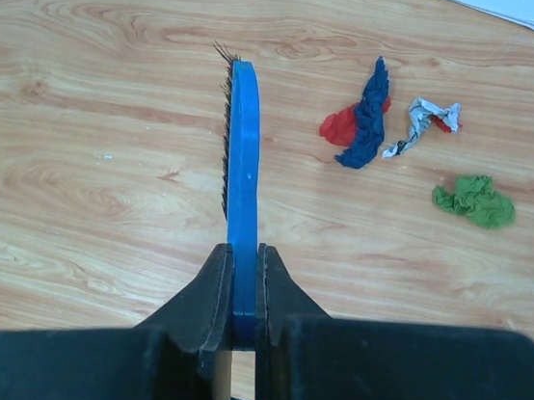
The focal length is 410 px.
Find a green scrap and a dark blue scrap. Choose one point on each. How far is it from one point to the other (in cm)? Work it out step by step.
Green scrap: pixel (477, 203), depth ≈ 36.9 cm
Dark blue scrap: pixel (356, 157), depth ≈ 40.3 cm
Difference in the image plane ≈ 11.0 cm
Depth difference = 40.3 - 36.9 = 3.4 cm
Total distance = sqrt(difference in the image plane^2 + depth difference^2) = sqrt(11.0^2 + 3.4^2) = 11.5 cm
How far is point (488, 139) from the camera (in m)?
0.399
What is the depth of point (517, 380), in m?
0.031
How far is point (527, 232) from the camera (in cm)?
38.4
